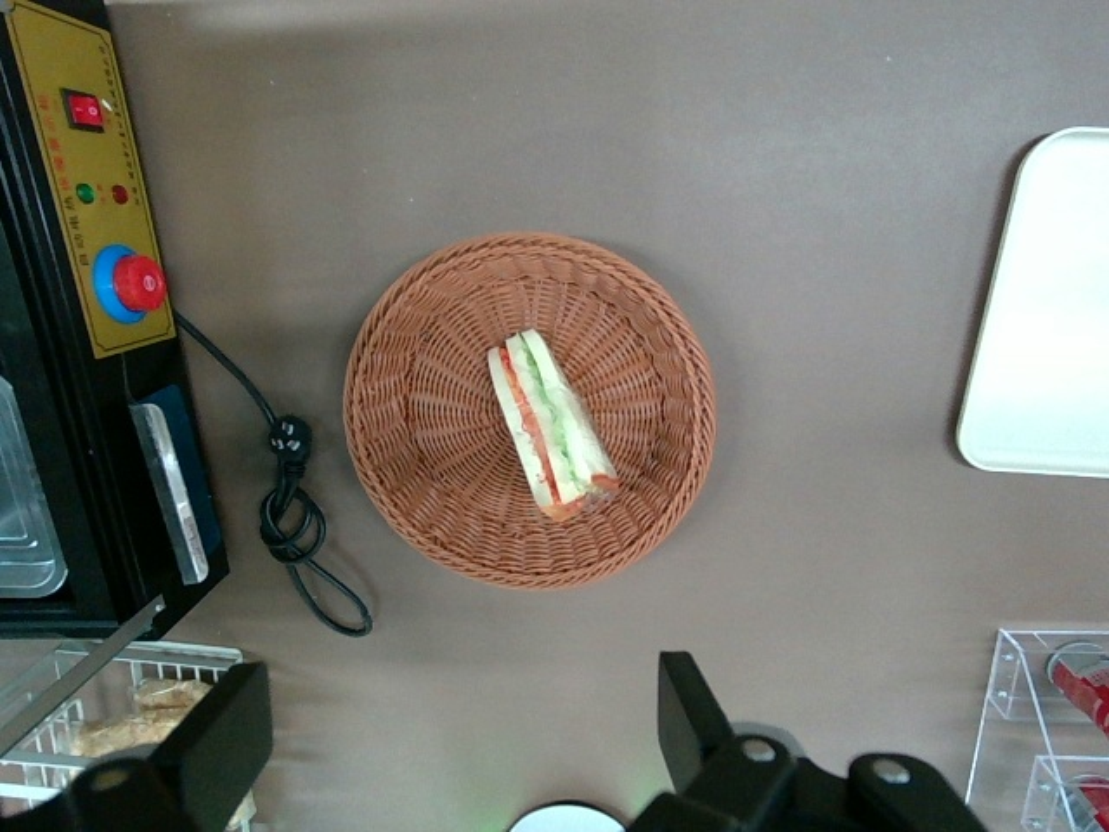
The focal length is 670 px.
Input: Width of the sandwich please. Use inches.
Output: 2.2 in.
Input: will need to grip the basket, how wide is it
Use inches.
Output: 11.5 in.
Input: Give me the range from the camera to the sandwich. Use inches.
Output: 19.1 in.
